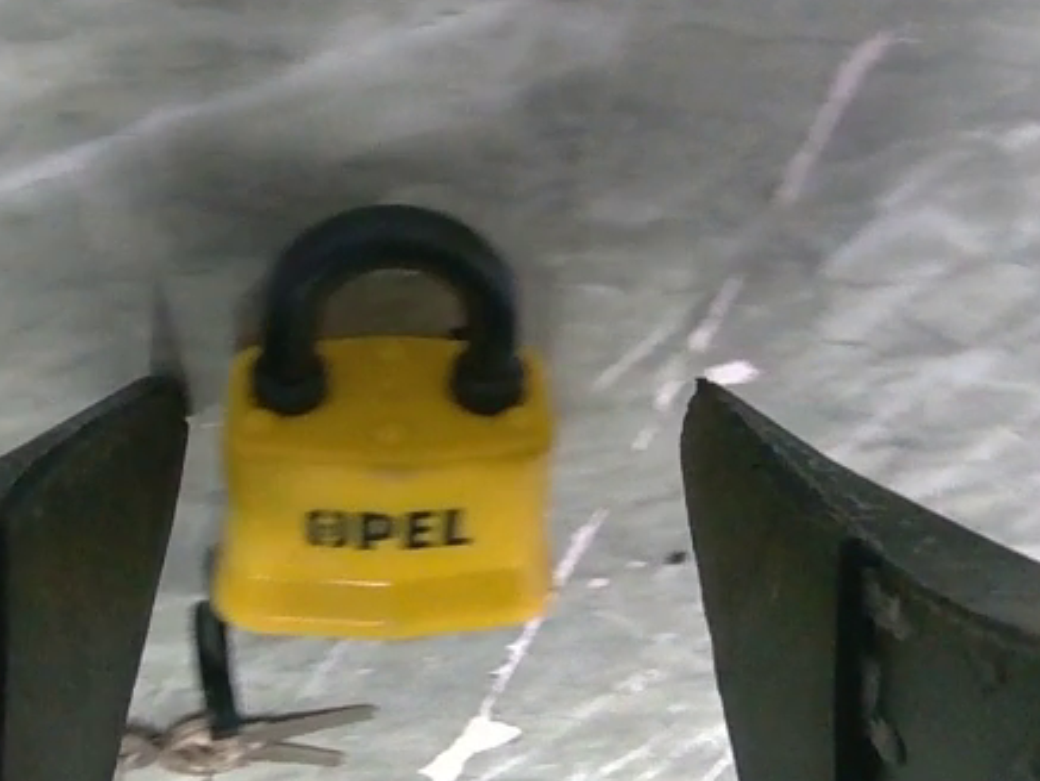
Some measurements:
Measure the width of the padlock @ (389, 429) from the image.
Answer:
4.5 centimeters
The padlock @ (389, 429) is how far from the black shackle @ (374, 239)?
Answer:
2.6 centimeters
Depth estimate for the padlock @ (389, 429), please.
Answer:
13.8 centimeters
